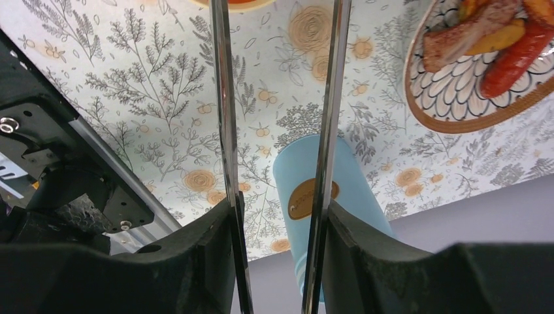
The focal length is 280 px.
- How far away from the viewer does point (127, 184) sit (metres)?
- 0.339 m.
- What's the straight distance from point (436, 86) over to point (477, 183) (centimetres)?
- 26.4 cm.
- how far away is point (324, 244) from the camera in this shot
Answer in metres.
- 0.105 m.
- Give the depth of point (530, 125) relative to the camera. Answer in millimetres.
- 395 mm.
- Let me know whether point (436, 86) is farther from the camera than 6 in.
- Yes.
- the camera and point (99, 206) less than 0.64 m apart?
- Yes.
